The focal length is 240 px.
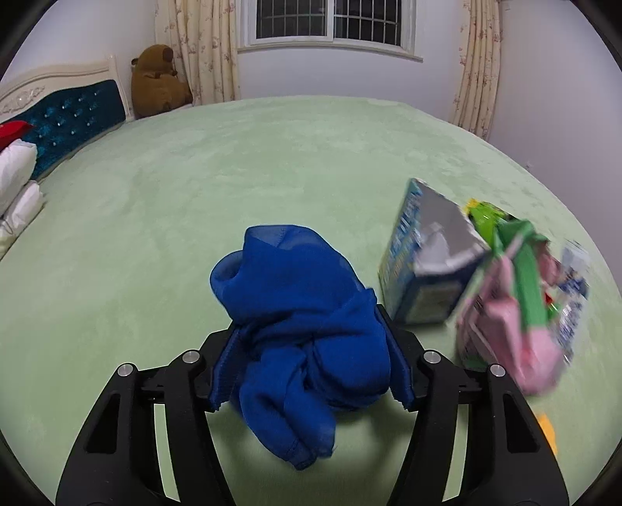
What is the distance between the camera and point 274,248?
10.2cm

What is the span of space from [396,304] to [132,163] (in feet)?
2.132

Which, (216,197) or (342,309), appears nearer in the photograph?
(342,309)

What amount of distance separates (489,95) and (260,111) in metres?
2.011

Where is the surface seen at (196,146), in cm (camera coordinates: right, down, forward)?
(-27.5, -24.9, 48.2)

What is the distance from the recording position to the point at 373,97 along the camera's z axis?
1.668 meters

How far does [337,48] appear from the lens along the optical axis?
1416 millimetres

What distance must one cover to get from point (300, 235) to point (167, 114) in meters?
1.547

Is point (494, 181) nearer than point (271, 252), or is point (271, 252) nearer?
point (271, 252)

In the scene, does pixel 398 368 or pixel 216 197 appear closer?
pixel 398 368

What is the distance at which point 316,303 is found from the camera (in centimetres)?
9.3

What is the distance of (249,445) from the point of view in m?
0.094

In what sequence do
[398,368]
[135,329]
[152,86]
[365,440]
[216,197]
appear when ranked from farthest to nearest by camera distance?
[152,86] → [216,197] → [135,329] → [365,440] → [398,368]

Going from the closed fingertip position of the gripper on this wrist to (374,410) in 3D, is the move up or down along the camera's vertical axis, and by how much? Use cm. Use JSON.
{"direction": "down", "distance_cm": 5.5}

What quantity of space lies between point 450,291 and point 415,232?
4.3 centimetres

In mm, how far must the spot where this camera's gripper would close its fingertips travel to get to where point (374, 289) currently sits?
68

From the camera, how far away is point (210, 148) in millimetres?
454

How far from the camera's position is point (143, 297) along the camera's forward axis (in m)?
0.167

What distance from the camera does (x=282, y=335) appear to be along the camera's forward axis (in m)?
0.092

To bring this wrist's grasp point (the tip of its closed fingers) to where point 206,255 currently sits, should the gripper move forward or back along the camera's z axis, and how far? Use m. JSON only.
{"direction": "forward", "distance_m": 0.075}

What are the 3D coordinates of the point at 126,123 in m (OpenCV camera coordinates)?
(-1.312, -0.902, 1.126)

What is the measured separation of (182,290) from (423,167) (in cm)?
39.9

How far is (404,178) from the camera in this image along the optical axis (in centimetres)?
32.9

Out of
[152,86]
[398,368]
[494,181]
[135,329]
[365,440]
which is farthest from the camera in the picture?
[152,86]

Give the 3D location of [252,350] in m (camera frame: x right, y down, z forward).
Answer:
(-0.026, 0.043, 0.097)

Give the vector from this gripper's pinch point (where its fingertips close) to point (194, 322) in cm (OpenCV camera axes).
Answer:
(-8.5, 1.7, 2.3)

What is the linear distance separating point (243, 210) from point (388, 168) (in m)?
0.236
